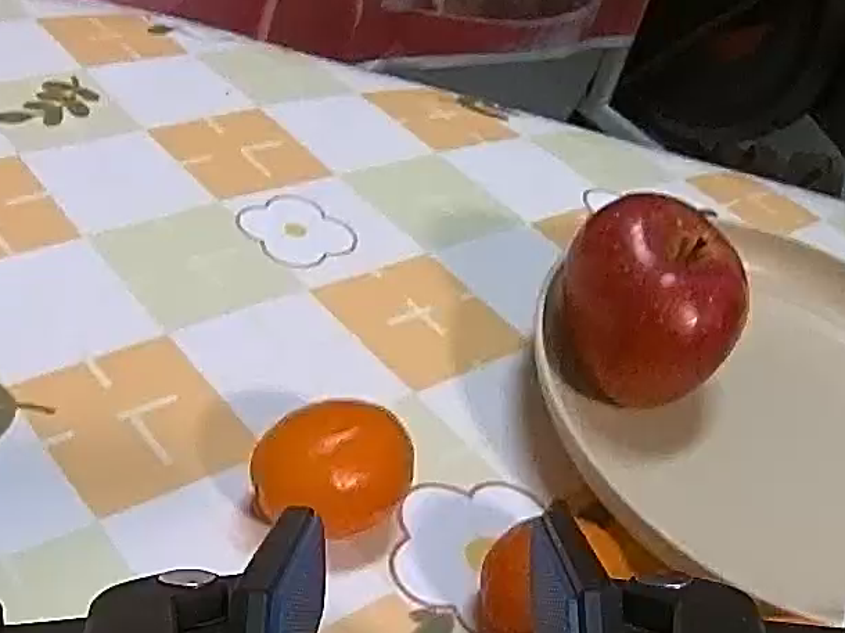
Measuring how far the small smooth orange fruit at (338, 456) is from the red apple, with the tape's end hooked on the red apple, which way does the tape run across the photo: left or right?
Left.
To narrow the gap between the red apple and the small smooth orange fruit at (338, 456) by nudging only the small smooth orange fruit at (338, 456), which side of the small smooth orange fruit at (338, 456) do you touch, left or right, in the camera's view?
Left.
